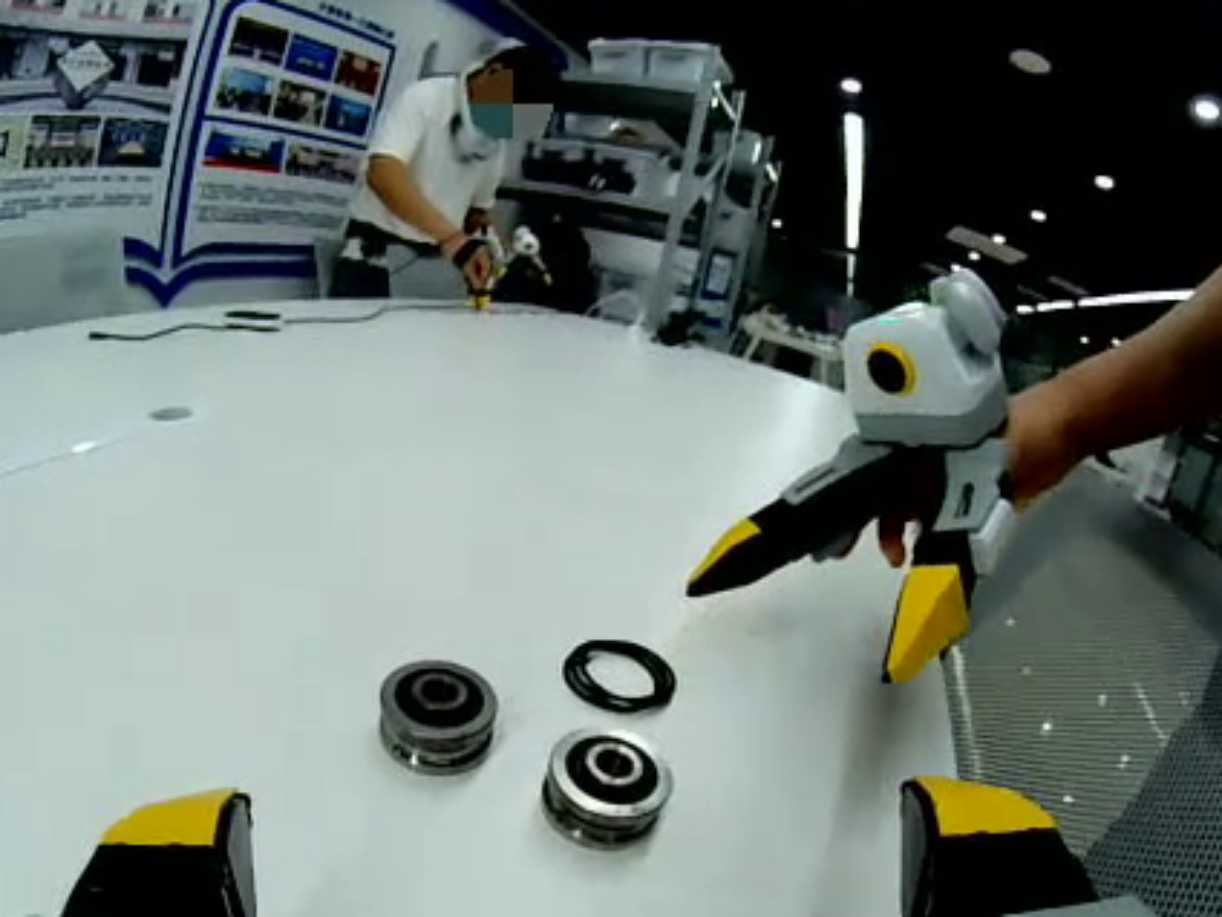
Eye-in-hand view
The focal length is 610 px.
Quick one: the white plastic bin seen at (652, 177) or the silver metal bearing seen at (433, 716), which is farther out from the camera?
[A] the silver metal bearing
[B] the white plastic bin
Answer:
B
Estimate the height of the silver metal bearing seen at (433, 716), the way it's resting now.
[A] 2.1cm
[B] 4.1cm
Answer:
A
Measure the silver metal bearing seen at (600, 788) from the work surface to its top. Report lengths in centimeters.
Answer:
2.1cm
